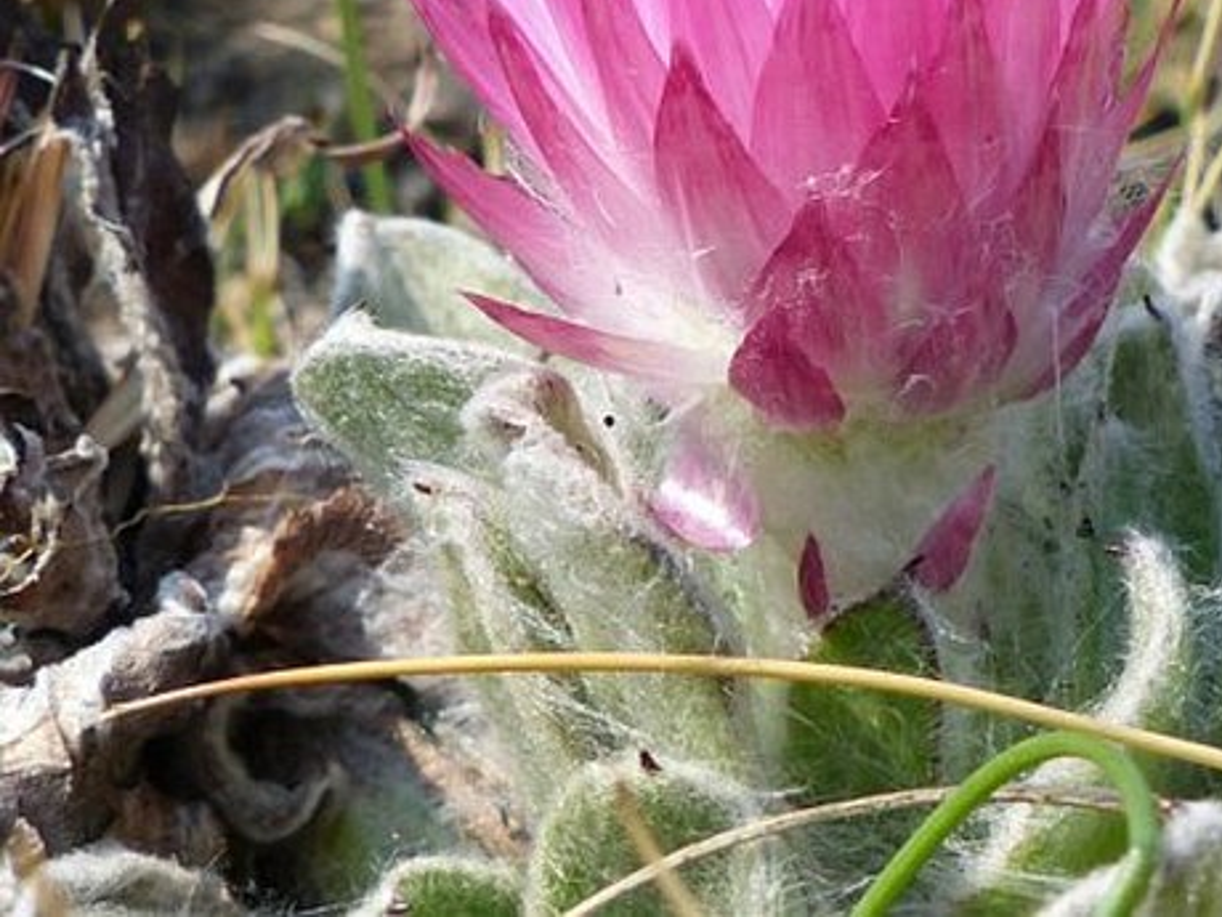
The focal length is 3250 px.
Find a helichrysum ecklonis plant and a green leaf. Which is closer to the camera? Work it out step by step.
Helichrysum ecklonis plant: at (795, 51), depth ≈ 18.2 cm
Green leaf: at (1085, 514), depth ≈ 21.0 cm
Compare the depths: 18.2 < 21.0
Closer to the camera: helichrysum ecklonis plant
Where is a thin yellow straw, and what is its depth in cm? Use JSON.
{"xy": [742, 673], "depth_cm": 19.1}
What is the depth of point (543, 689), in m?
0.20
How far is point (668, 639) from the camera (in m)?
0.19
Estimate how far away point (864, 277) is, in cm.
18.6
